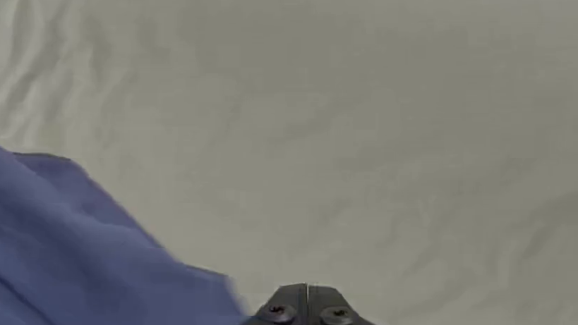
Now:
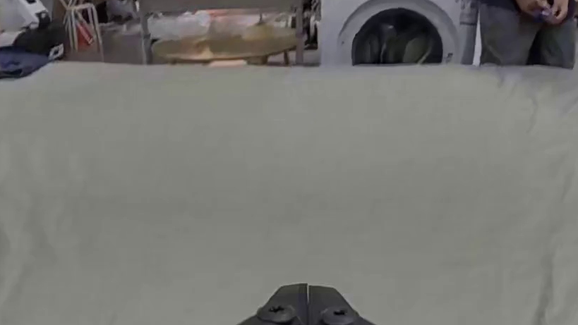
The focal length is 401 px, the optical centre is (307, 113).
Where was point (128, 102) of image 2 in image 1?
out of view
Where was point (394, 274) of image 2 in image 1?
[526, 123]
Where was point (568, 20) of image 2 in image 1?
out of view
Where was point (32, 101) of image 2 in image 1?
out of view
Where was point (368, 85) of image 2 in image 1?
out of view
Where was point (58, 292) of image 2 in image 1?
[167, 91]
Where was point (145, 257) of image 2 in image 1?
[268, 67]
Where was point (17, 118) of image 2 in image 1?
out of view
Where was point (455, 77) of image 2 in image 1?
out of view
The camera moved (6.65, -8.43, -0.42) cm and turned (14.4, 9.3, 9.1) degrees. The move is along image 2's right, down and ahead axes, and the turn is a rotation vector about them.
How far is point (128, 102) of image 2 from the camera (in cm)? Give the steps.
Same point in image 1: out of view, so can't triangulate
Depth ≈ 74.9 cm
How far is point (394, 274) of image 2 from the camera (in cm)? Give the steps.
Same point in image 1: (526, 123)
Lens distortion: too large to triangulate
Depth ≈ 35.0 cm
